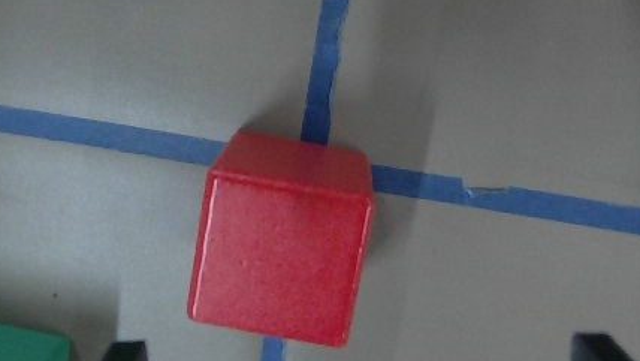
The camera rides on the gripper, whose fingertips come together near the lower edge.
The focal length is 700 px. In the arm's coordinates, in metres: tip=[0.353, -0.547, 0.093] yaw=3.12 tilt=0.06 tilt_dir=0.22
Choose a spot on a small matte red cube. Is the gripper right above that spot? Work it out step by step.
Small matte red cube: pixel (283, 237)
Going straight down, the gripper lands at: (353, 280)
Error right in the picture ≈ -0.020 m
Error up in the picture ≈ 0.014 m
Picture right, in the arm's axes = (cos(yaw), sin(yaw)) = (cos(3.12), sin(3.12)) = (-1.000, 0.022)
Picture up, in the arm's axes = (-sin(yaw), cos(yaw)) = (-0.022, -1.000)
Move = error right · picture right + error up · picture up = -0.020 · (-1.000, 0.022) + 0.014 · (-0.022, -1.000) = (0.020, -0.014) m
New position = tip + move = (0.353, -0.547) + (0.020, -0.014) = (0.373, -0.561) m
Distance to move = √(0.020² + (-0.014)²) = 0.024 m
Lined up (within 0.02 m)? 0.024 ≥ 0.02, so no
